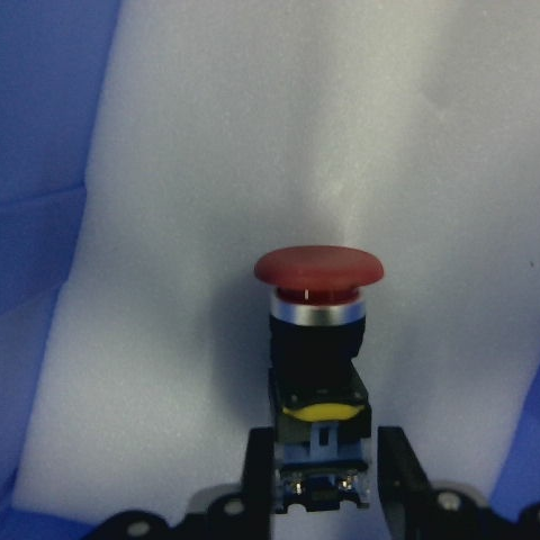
**Question:** Exercise: find the lateral displacement from the fingertips to the blue bin near (x=16, y=68).
**Answer:** left by 0.073m

**Question:** Give the straight-line distance between the red-capped button and the tool tip.
**Answer:** about 0.060m

**Question:** In the gripper's own frame, where vertically is the blue bin near (x=16, y=68) compared with the gripper's line of pointing?
**Answer:** up by 0.108m

